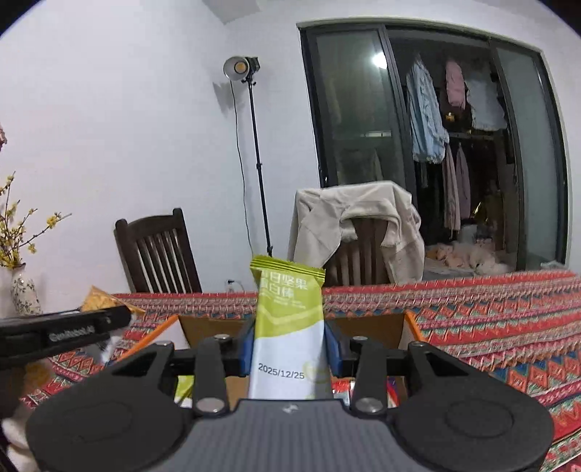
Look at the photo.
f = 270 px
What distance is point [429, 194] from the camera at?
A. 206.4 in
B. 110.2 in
B
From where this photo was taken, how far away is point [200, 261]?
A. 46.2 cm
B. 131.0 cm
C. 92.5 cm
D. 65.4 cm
B
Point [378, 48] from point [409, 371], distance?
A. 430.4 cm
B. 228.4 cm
B
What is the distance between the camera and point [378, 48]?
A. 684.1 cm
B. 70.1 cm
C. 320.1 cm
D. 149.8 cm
D
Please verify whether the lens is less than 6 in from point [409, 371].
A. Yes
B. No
A
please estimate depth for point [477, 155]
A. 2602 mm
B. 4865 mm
A
